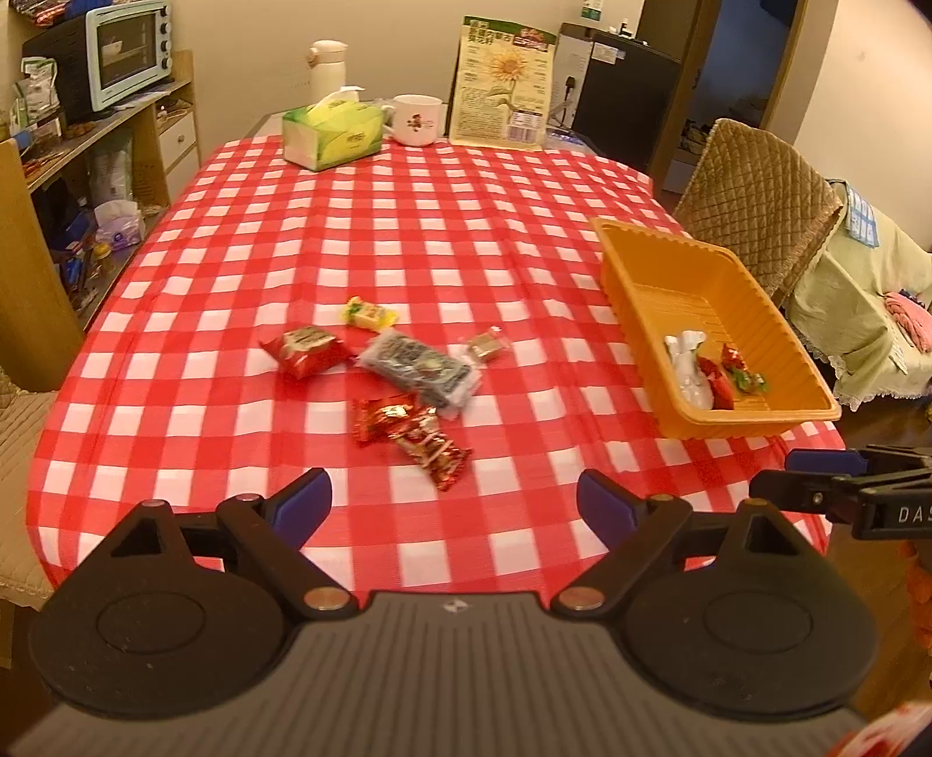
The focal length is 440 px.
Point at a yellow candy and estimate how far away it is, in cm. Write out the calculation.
Location: (369, 312)
Edge pixels: (343, 308), (393, 326)
Span in the image = sqrt((393 - 343)**2 + (326 - 308)**2) = 53 px
Actual span ~ 4.7 cm
Depth = focal length * actual span / span in the image = 440 * 4.7 / 53 = 39.0 cm
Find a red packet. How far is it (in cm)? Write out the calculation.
Location: (306, 349)
Edge pixels: (298, 328), (319, 373)
Span in the image = sqrt((319 - 298)**2 + (373 - 328)**2) = 50 px
Actual span ~ 3.7 cm
Depth = focal length * actual span / span in the image = 440 * 3.7 / 50 = 32.6 cm
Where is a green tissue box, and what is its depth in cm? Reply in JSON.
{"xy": [331, 131], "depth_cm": 54.9}
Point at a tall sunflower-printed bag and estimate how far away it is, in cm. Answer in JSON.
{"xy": [503, 81], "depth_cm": 68.8}
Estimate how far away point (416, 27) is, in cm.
106.2
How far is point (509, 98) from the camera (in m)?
0.706
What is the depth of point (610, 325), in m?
0.421
